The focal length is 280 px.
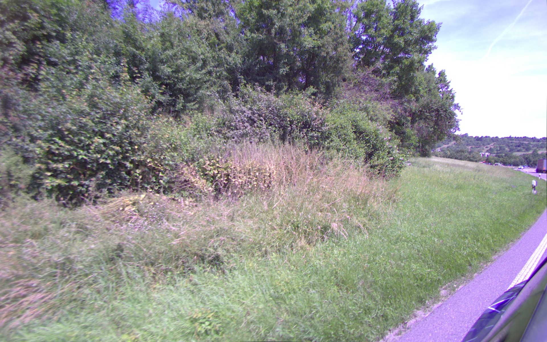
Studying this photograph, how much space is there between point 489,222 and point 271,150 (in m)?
5.68

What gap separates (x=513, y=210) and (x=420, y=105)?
2176 cm

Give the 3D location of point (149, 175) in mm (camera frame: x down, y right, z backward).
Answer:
(146, -2468, -5783)

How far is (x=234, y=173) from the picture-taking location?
633 centimetres

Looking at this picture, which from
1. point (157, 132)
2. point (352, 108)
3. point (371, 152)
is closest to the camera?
point (157, 132)

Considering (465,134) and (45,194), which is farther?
(465,134)

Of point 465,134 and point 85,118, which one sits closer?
point 85,118

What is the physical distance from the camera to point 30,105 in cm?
455

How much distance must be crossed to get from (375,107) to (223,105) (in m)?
8.61

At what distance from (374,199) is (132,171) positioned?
20.5 ft

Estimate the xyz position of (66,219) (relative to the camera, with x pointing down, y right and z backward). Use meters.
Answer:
(0.68, -2.77, -3.86)

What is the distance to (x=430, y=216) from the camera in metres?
7.62

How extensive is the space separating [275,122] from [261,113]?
1.63 feet

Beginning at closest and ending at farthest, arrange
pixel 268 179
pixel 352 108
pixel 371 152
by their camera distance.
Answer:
pixel 268 179, pixel 371 152, pixel 352 108

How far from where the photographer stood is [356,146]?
10.5 m

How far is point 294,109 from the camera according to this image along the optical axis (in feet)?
28.2

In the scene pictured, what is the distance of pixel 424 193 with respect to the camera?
441 inches

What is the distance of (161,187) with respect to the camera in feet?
20.3

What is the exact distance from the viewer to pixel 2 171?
172 inches

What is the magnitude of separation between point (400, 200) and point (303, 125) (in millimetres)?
3769

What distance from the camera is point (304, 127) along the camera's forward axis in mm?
8828

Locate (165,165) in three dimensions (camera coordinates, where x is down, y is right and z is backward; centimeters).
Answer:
(-5, -216, -584)
